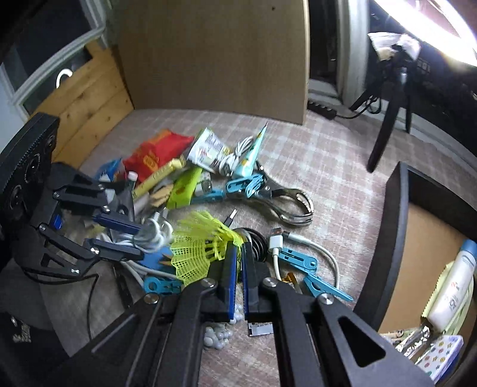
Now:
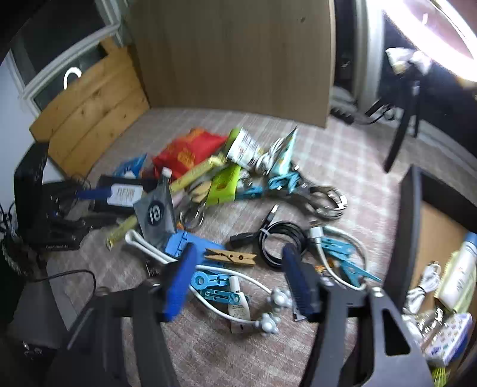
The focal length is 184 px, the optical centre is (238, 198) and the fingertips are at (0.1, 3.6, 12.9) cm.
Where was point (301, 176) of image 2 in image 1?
[266, 178]
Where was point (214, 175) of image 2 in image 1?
[176, 178]
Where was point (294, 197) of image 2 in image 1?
[256, 201]
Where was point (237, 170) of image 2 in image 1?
[198, 172]
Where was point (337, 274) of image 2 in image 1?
[298, 290]
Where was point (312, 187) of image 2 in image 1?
[277, 190]
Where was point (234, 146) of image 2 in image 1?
[195, 148]
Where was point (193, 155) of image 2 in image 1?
[157, 158]
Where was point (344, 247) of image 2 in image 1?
[307, 259]
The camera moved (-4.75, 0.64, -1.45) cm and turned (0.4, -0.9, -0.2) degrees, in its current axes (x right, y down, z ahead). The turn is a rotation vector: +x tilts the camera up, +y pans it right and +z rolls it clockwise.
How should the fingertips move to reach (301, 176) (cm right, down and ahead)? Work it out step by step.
In image 1: (266, 178)
Lens distortion: too large to triangulate
Depth by eye ≈ 24.0 cm
Right of the camera ≈ 8.6 cm
Down from the camera ≈ -2.9 cm
From the fingertips = (right, down, depth) - fingertips = (8.6, -2.9, 24.0) - (0.1, 3.6, 12.9) = (8.5, -6.5, 11.1) cm
Between the fingers? no
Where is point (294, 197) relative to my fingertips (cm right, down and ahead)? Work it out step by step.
In image 1: (256, 201)
Lens distortion: small
With the camera's turn undone = (256, 201) rotated by (-0.4, 0.9, 0.2) degrees = (259, 202)
Shift in x = 259 - 294 = -35 px
Pixels from centre = 259 - 238 = 21 px
Depth = (focal length · move right - pixels from centre · move ahead) / shift = (184 · (-4.75) - 21 · (-1.45)) / (-35) = (-874 - (-30.45)) / (-35) = -843.55 / (-35) = 24.1 cm
Right of the camera ≈ 7.6 cm
Down from the camera ≈ -0.1 cm
From the fingertips = (right, down, depth) - fingertips = (7.6, -0.1, 24.1) - (0.1, 3.6, 12.9) = (7.5, -3.7, 11.2) cm
Between the fingers? no
